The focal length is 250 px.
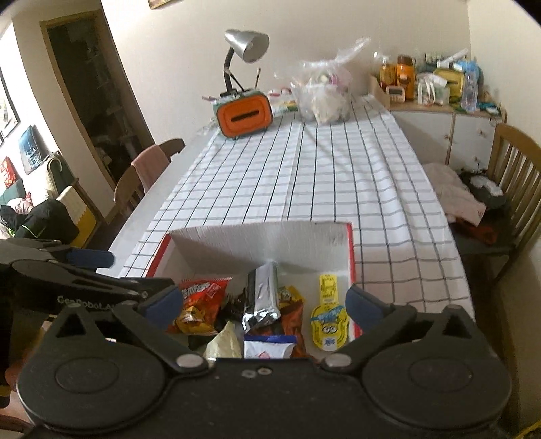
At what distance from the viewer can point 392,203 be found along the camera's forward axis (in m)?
0.459

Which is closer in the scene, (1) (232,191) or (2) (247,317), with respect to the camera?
(2) (247,317)

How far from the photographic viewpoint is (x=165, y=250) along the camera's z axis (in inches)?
14.55

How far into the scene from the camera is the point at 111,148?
9.833 ft

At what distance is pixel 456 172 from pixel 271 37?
1041 millimetres

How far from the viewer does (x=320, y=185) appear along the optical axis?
22.05 inches

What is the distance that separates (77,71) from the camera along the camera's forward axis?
1979 millimetres

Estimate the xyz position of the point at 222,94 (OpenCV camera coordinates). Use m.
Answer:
(-0.157, -0.493, 0.822)

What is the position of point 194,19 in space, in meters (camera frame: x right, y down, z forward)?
(-0.341, -1.013, 0.866)

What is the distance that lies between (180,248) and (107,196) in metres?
2.219

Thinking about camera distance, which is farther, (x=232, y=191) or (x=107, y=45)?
(x=107, y=45)

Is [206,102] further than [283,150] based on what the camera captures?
Yes

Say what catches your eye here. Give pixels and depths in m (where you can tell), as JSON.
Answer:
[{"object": "silver foil pack", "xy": [262, 297], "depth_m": 0.321}, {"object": "clear plastic bag", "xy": [325, 91]}, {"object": "blue-and-white packet", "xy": [269, 348], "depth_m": 0.259}, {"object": "orange tissue box", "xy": [245, 115], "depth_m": 0.796}, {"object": "desk lamp", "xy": [243, 51], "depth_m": 0.741}, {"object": "white grid tablecloth", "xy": [321, 176], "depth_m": 0.584}]

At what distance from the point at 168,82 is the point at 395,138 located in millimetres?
1144

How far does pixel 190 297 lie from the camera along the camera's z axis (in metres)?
0.336

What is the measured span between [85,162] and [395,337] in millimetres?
2496

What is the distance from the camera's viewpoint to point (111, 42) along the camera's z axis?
178.6cm

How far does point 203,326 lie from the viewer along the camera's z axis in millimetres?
298
